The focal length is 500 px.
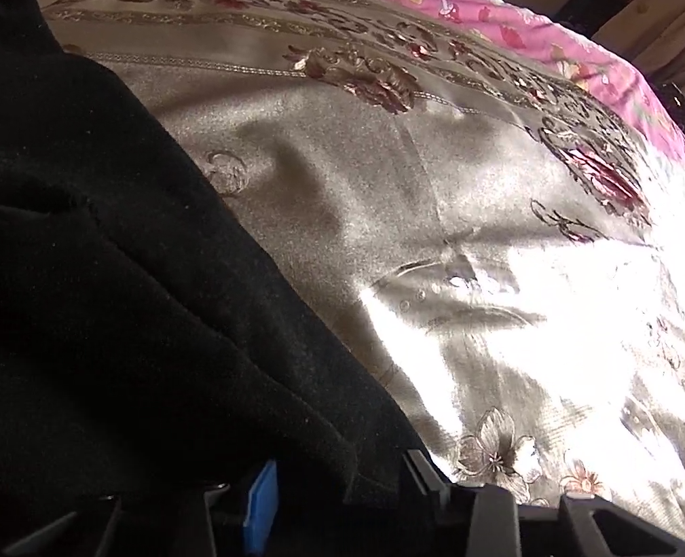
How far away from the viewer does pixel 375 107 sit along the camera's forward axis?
0.332m

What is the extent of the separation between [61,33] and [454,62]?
35.3 centimetres

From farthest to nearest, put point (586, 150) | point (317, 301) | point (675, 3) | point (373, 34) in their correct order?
point (675, 3), point (586, 150), point (373, 34), point (317, 301)

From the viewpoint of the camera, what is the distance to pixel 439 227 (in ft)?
0.964

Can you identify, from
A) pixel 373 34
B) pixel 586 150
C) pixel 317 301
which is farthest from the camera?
pixel 586 150

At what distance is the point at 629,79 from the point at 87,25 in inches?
41.35

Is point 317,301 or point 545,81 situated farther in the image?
point 545,81

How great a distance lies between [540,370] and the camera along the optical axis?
0.270 m

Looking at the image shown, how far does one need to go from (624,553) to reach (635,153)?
71.7 cm

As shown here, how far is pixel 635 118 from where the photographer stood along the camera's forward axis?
0.788 metres

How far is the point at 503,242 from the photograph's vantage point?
1.038 feet

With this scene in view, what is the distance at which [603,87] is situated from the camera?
778mm

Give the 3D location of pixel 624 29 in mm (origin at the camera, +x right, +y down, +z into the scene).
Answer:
(1140, -1057, 1656)

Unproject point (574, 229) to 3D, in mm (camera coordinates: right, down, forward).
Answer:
(188, -43, 381)

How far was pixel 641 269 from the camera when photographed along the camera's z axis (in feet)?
1.348

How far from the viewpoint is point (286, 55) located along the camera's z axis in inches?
12.88

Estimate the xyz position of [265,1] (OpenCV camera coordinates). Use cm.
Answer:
(-6.2, -23.1, 37.1)

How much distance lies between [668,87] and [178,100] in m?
1.855

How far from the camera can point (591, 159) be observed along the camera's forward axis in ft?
1.655

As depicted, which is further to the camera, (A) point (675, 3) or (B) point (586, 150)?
(A) point (675, 3)

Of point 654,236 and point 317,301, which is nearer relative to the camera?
point 317,301

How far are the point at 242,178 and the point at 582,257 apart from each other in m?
0.265

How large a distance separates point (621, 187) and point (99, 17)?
524mm
